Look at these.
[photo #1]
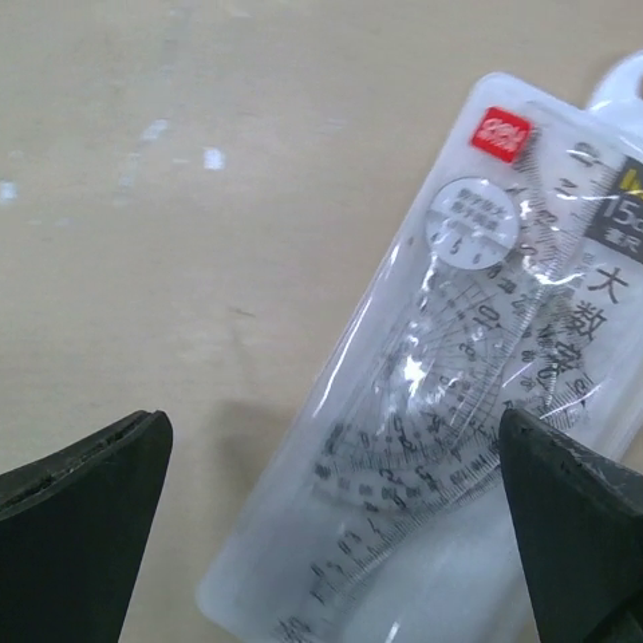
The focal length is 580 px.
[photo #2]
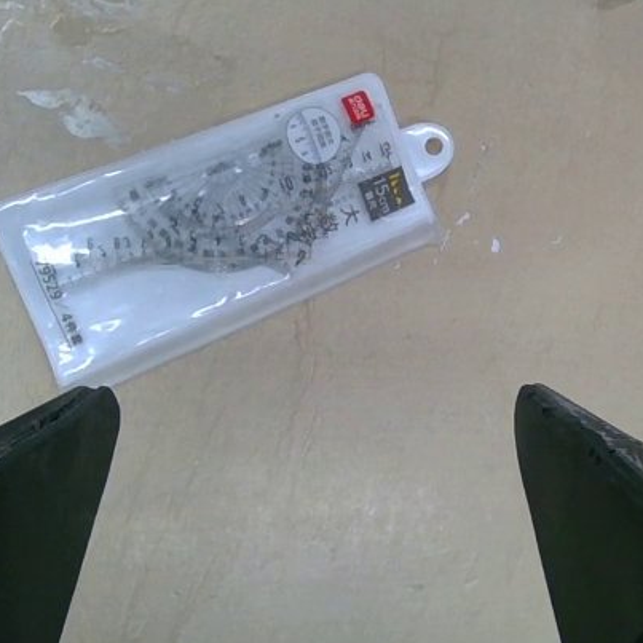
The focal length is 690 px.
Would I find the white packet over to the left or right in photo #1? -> Right
